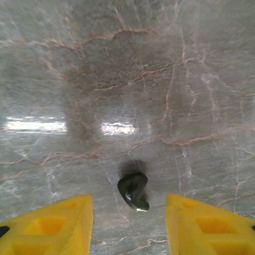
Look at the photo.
**Point column 202, row 93 is how far from the camera? (in cm)**
9.2 cm.

**Measure the tabletop @ column 180, row 79 to the black earbud @ column 133, row 192, straight line. (in cm)**
6.1 cm.

**In three-dimensional space, how far apart are point column 96, row 197 and point column 207, row 188? (in cm)**
6.7 cm.

**Length of the straight line joining point column 147, row 184 and point column 202, row 93? (in cm)**
6.0 cm.

**Is point column 96, row 197 in excess of 5.9 cm from the lens? Reply YES or NO.**
YES.

**In this image, which is closer: the black earbud @ column 133, row 192 or the tabletop @ column 180, row 79?**
The tabletop.

